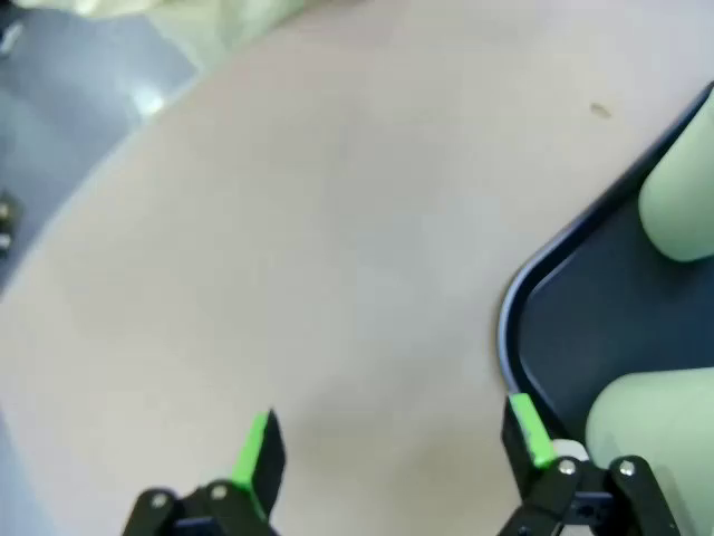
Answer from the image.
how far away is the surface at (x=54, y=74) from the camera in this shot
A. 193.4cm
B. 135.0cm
B
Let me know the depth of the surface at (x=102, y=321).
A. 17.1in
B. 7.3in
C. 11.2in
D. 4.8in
C
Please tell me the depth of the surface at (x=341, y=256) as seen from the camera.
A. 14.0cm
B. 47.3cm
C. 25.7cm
C
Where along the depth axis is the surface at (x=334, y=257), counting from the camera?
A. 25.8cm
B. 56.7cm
A
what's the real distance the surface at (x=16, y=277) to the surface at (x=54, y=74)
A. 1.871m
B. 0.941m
A
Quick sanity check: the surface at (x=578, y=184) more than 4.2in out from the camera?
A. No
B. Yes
B
